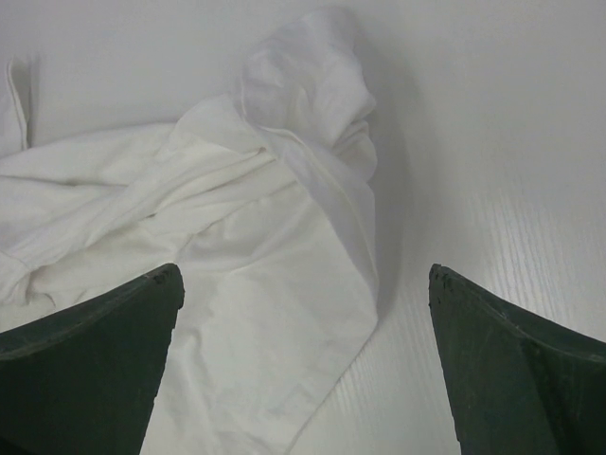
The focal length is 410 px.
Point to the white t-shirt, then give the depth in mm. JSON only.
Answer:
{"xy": [232, 237], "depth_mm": 315}

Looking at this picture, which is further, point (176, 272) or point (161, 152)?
point (161, 152)

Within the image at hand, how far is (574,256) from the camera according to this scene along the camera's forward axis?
237 mm

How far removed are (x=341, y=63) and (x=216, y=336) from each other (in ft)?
0.72

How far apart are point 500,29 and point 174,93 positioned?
0.24 meters

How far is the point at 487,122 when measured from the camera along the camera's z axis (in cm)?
25.3

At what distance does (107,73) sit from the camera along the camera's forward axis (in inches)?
14.15

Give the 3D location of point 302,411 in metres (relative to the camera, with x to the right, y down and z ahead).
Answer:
(0.000, 0.134, 0.296)

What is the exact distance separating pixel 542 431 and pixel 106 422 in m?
0.10

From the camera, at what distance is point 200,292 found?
32.5 centimetres

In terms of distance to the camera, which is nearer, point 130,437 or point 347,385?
point 130,437

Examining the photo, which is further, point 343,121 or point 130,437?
point 343,121

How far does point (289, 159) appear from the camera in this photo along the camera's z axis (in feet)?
0.72

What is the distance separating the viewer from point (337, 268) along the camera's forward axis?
0.940 feet

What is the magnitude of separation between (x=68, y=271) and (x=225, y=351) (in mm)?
151

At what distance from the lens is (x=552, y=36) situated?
240 mm

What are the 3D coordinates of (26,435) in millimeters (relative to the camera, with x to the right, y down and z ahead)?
(-50, 37, 74)

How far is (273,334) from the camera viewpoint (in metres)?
0.30
